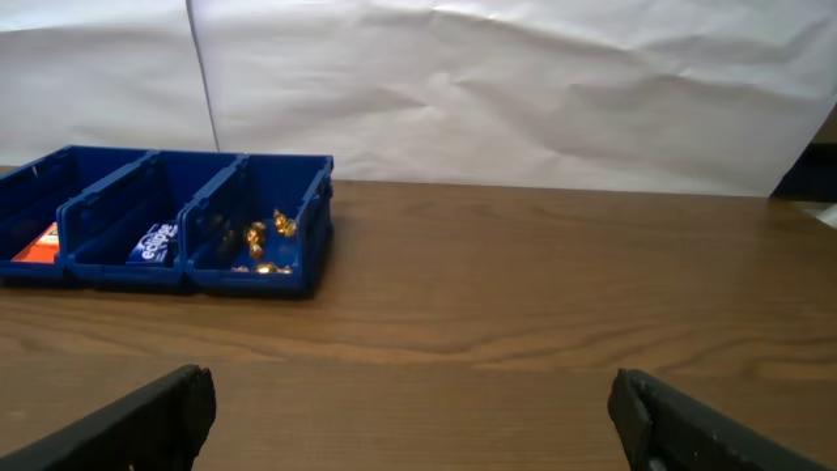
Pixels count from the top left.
Input: What's the distance from the claw tips to the blue three-compartment tray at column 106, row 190?
a. 612 mm
b. 267 mm
c. 926 mm
d. 404 mm
Output: d. 404 mm
